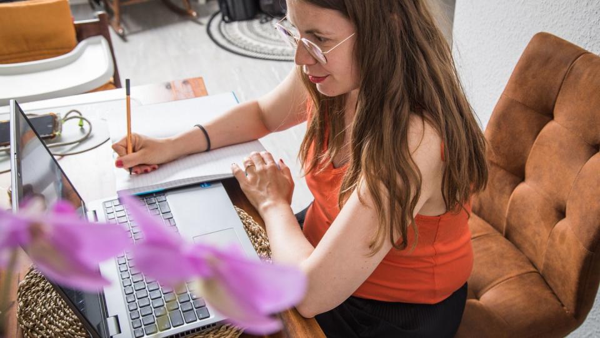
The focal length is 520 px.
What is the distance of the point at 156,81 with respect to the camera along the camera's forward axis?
333 centimetres

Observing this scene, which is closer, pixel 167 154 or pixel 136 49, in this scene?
pixel 167 154

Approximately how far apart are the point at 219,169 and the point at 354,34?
17.5 inches

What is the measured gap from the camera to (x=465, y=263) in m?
1.08

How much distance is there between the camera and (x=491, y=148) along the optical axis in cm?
124

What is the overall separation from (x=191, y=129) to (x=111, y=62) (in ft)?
2.68

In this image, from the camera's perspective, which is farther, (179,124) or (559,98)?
(179,124)

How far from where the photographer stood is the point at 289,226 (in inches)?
38.2

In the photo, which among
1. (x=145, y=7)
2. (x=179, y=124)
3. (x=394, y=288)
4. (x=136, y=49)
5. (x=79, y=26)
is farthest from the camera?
(x=145, y=7)

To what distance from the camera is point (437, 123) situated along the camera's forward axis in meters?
0.87

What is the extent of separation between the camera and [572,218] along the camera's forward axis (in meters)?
1.01

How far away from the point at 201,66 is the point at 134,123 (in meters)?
2.31

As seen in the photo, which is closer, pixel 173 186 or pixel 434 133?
pixel 434 133

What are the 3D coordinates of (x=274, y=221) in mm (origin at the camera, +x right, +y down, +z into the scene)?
(-48, 100, 986)

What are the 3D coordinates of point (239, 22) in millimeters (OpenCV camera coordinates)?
(-486, -1177, 4156)

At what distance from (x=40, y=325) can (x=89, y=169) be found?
1.57ft

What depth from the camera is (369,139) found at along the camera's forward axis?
885 millimetres

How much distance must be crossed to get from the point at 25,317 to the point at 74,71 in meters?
1.23

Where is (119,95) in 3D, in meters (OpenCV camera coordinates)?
(-0.51, -0.21, 1.47)

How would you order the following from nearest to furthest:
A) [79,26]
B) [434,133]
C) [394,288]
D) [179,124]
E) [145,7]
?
[434,133] < [394,288] < [179,124] < [79,26] < [145,7]

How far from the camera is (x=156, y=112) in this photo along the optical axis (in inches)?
52.7

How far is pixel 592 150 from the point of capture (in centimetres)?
99

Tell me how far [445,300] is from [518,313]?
0.54 feet
